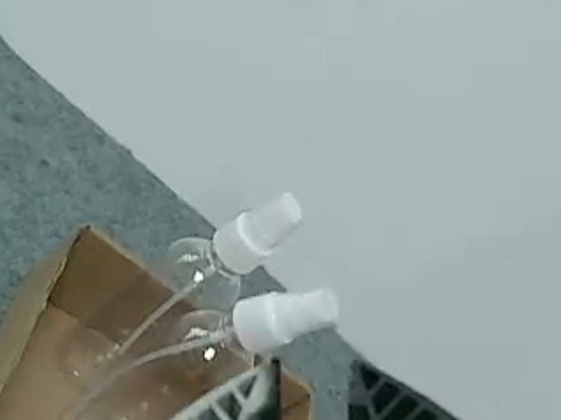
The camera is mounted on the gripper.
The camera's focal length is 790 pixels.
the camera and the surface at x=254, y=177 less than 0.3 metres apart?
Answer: No.
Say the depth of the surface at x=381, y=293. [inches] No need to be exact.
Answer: 23 inches or so.
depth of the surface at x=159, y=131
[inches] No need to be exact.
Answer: Maybe 21 inches.
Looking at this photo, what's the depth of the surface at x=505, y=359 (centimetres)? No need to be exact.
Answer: Close to 60 centimetres.
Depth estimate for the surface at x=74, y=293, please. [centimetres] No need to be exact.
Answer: Looks like 40 centimetres.
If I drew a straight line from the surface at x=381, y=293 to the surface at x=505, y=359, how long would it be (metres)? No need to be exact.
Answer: The distance is about 0.11 metres.
